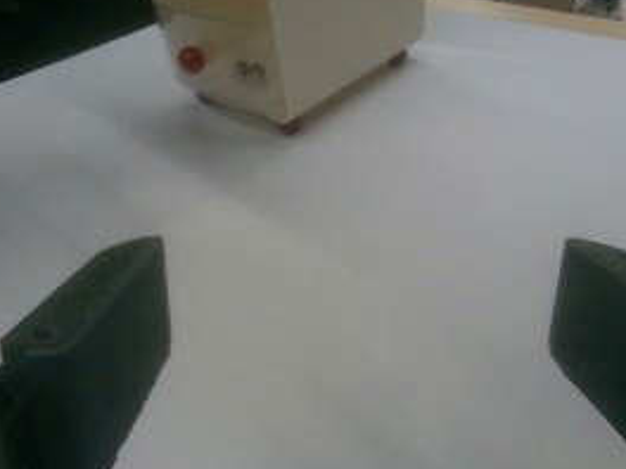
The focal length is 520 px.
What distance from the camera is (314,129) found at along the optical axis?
0.350m

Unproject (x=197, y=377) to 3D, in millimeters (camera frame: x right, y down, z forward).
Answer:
(-47, 58, 210)

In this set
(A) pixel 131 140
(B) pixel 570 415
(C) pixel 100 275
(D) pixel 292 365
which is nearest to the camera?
(C) pixel 100 275

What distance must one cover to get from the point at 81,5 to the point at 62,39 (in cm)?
4.0

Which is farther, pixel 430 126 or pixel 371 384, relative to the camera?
pixel 430 126

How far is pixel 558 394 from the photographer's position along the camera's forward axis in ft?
0.612

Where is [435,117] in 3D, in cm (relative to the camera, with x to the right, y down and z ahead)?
(8.1, -7.9, 34.3)

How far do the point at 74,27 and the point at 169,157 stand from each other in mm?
292

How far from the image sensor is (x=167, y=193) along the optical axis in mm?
314

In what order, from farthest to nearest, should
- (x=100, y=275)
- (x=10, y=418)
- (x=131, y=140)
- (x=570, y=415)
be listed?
(x=131, y=140) → (x=570, y=415) → (x=100, y=275) → (x=10, y=418)

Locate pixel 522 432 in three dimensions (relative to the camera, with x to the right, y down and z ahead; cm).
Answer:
(7.2, 6.8, 17.8)

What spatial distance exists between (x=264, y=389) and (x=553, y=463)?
105 mm

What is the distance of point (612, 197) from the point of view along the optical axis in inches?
10.31

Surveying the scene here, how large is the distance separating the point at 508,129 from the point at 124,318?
295mm

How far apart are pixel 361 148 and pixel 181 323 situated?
0.160m

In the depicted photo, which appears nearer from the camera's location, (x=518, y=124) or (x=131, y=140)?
(x=518, y=124)

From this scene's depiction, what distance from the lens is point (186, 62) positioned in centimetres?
32.9

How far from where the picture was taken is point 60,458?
0.225 feet

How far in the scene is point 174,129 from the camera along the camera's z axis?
37.3 centimetres

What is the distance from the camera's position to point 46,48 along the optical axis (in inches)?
20.65

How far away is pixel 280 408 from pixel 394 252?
0.314 ft

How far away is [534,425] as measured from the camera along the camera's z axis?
17.9cm
